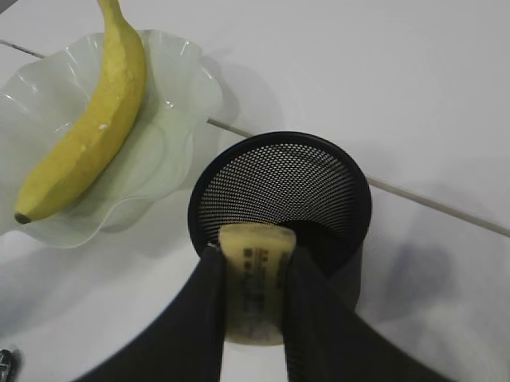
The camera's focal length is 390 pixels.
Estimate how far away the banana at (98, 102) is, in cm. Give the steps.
True size ~ 17.4 cm
Opposite edges: (53, 213), (130, 25)
Size in pixels = sqrt((130 - 53)**2 + (213 - 25)**2) = 203 px
Depth = focal length * true size / size in pixels = 390 * 17.4 / 203 = 33.4 cm
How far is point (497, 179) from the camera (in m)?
0.267
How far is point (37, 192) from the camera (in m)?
0.292
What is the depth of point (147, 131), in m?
0.366
